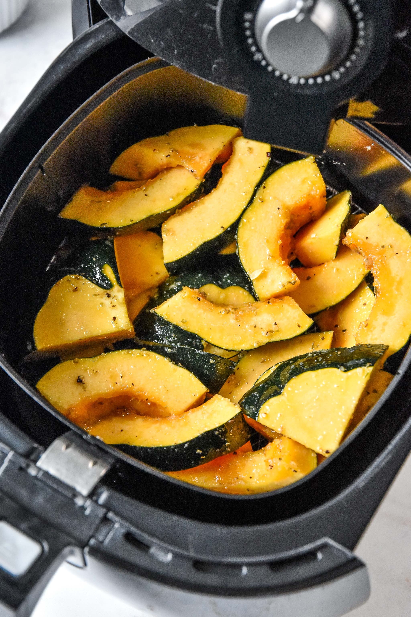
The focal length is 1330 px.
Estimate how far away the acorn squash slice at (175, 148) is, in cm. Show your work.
Edges: (113, 161), (231, 153)
Actual span ≈ 6.3 cm
Span in the image = √((231 − 113)² + (161 − 153)²) = 118 px
Depth = focal length × actual span / span in the image = 1330 × 6.3 / 118 = 71.0 cm
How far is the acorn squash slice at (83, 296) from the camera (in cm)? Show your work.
Edges: (88, 244), (111, 341)
Actual span ≈ 5.3 cm
Span in the image = √((111 − 88)² + (341 − 244)²) = 100 px
Depth = focal length × actual span / span in the image = 1330 × 5.3 / 100 = 70.5 cm
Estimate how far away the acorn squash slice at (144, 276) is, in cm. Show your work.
Edges: (115, 237), (132, 321)
Actual span ≈ 4.7 cm
Span in the image = √((132 − 115)² + (321 − 237)²) = 86 px
Depth = focal length × actual span / span in the image = 1330 × 4.7 / 86 = 72.7 cm
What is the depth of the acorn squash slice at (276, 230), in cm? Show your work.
Edges: (310, 155), (260, 300)
Actual span ≈ 8.1 cm
Span in the image = √((310 − 260)² + (300 − 155)²) = 153 px
Depth = focal length × actual span / span in the image = 1330 × 8.1 / 153 = 70.4 cm
